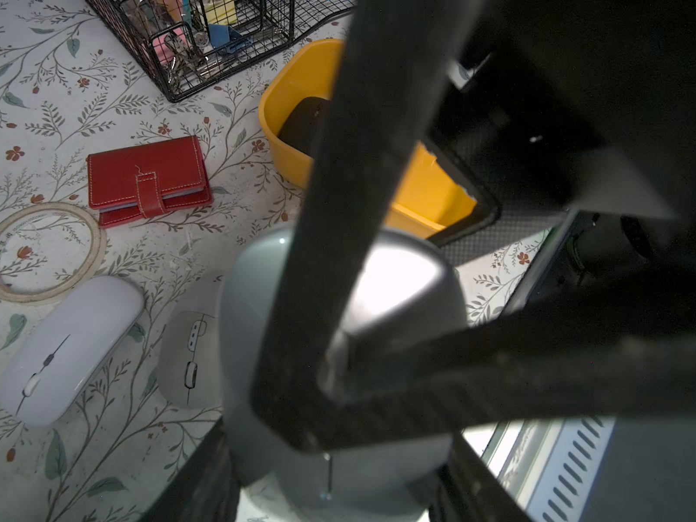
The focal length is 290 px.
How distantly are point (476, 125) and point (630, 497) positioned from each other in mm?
356

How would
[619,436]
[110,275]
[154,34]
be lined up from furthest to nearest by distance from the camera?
[154,34]
[619,436]
[110,275]

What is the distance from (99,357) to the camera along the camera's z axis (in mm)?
212

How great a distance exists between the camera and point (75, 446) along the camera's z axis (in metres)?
0.206

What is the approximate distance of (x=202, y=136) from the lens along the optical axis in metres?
0.324

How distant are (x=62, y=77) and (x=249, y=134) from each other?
224 millimetres

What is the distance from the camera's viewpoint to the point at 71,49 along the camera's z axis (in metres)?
0.333

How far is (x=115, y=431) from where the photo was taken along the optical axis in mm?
215

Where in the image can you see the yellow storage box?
(300,150)

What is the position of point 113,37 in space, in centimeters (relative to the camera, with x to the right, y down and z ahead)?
(-29.9, -26.6, 35.1)

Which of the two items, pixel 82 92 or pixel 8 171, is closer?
pixel 8 171

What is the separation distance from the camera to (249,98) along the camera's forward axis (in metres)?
0.357

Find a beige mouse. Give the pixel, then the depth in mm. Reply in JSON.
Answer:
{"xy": [188, 353], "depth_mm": 214}

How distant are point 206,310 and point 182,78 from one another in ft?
0.933

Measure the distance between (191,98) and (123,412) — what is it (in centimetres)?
31.9

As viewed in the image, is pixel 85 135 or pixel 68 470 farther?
pixel 85 135

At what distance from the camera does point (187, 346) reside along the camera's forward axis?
0.214 metres

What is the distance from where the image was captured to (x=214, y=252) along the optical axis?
0.279 m

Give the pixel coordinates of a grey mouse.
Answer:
(386, 280)

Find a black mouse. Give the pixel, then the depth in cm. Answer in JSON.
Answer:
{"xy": [300, 122], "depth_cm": 32.5}

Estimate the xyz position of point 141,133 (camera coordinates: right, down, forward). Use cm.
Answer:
(-23.1, -13.3, 31.1)
